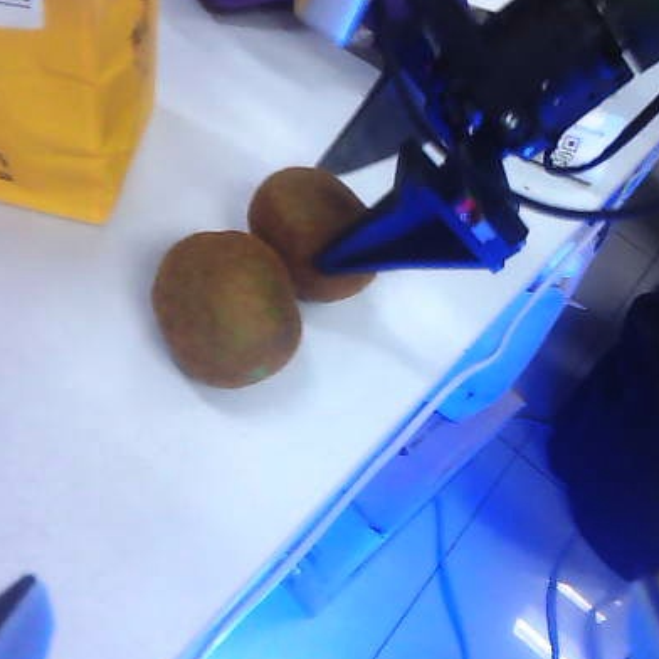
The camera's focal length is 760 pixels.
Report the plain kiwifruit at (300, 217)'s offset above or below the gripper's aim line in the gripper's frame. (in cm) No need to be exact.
6 centimeters down.

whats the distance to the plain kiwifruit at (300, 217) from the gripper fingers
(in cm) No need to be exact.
27 centimeters.

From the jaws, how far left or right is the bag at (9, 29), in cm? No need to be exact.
14 centimeters left.

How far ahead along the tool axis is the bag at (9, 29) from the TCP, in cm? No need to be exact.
22 centimeters.

